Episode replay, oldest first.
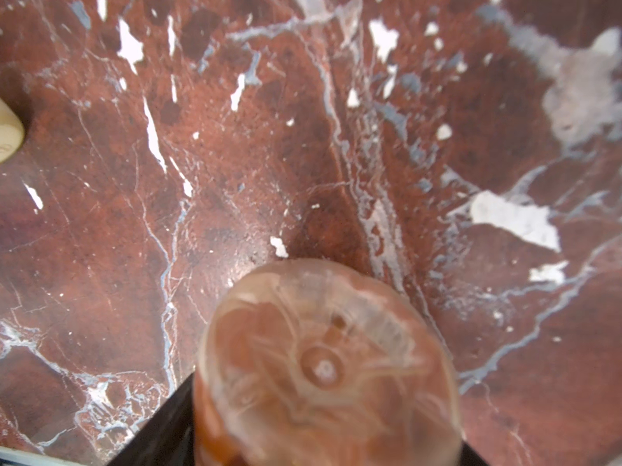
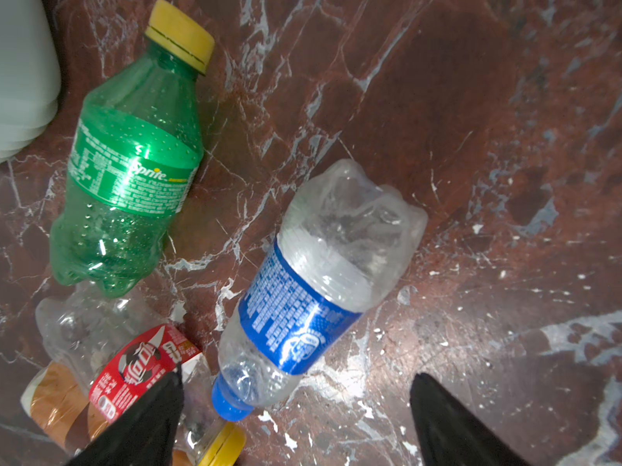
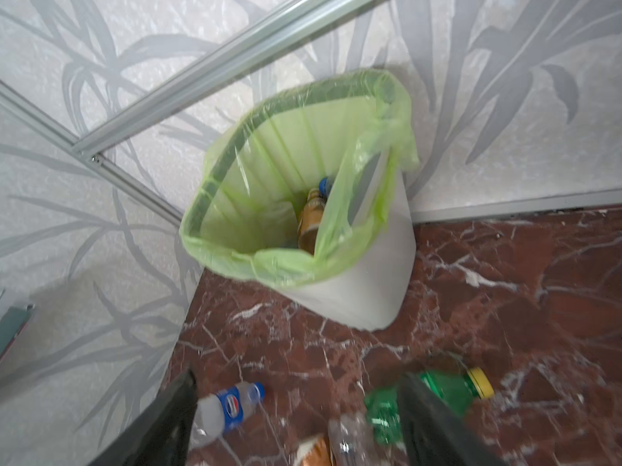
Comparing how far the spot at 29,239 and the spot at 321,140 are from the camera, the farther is the spot at 29,239.
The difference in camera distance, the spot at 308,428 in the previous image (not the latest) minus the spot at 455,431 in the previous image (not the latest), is eleven centimetres.
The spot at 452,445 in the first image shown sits six centimetres from the camera.
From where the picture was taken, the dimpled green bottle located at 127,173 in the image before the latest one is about thirteen centimetres away.
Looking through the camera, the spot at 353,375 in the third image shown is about forty-five centimetres away.
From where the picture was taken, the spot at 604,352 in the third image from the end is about nine centimetres away.
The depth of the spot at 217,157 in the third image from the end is nine centimetres.
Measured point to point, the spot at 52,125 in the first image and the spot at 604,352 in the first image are twenty-one centimetres apart.
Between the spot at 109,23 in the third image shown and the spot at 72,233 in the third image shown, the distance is forty-four centimetres.
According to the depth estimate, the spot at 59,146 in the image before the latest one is twenty-one centimetres from the camera.
